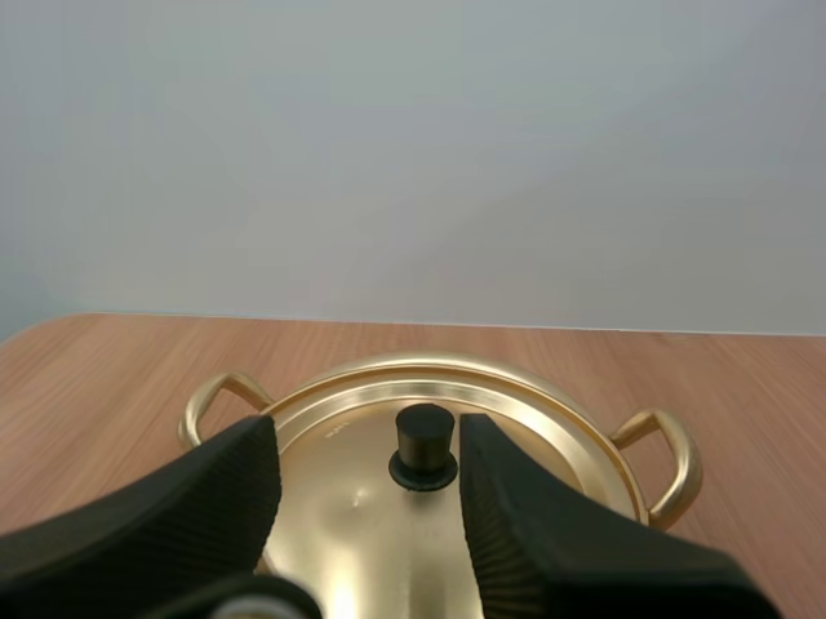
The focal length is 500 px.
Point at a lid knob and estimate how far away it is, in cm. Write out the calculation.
Location: (422, 464)
Edges: (423, 404), (423, 490)
Span in the image = 490 − 404 = 86 px
Actual span ≈ 3.4 cm
Distance from the camera = focal length × actual span / span in the image = 500 × 3.4 / 86 = 19.8 cm
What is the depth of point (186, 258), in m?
0.42
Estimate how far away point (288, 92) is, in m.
0.35
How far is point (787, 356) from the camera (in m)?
0.41
